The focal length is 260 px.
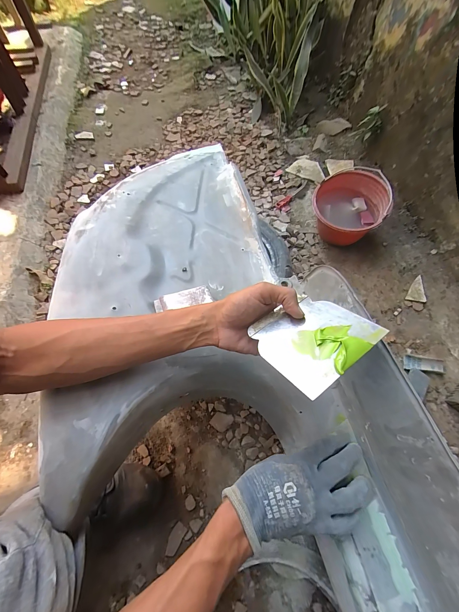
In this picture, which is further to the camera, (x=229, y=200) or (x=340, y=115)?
(x=340, y=115)

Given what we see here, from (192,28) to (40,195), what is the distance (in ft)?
5.34

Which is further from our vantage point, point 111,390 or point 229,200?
point 229,200

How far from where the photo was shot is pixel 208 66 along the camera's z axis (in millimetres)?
1469

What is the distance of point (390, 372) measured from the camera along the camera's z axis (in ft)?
0.96

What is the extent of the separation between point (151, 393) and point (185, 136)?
126.8 centimetres

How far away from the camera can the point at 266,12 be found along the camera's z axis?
1212 millimetres

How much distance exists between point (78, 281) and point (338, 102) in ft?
4.57

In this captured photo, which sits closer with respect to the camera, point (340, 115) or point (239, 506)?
point (239, 506)

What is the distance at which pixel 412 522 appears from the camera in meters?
0.30

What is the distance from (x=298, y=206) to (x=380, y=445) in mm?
939

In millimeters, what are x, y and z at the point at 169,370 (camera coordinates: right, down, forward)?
(-89, 96, 381)

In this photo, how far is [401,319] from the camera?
83.3 cm

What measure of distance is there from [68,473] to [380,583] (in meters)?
0.41

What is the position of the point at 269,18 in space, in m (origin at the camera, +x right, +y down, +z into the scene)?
(0.187, -1.346, 1.200)

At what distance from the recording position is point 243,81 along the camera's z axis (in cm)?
142.6

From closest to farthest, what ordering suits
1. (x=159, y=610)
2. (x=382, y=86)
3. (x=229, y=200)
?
1. (x=159, y=610)
2. (x=229, y=200)
3. (x=382, y=86)

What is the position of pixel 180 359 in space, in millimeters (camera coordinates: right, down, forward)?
(-75, 81, 389)

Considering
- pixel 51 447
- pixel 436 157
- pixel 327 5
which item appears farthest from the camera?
pixel 327 5

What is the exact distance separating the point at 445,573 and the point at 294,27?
173.2cm

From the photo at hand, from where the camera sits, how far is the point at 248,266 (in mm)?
498

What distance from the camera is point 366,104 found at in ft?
3.50

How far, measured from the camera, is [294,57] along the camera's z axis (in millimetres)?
1213
